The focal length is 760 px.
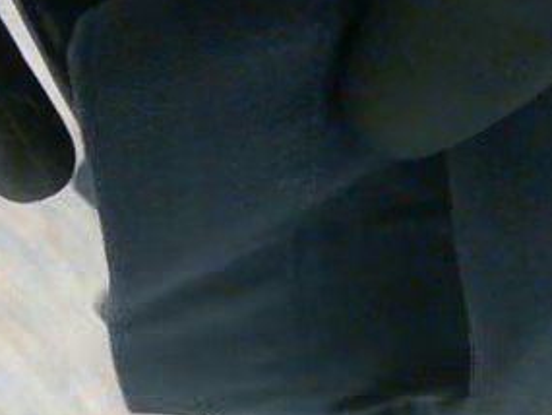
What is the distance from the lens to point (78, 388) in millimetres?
662

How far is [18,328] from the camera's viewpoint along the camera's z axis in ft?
2.114

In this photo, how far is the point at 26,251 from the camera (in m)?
0.641

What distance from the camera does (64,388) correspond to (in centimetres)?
65.9

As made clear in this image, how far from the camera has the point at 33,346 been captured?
2.129 ft

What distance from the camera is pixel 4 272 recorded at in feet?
2.092
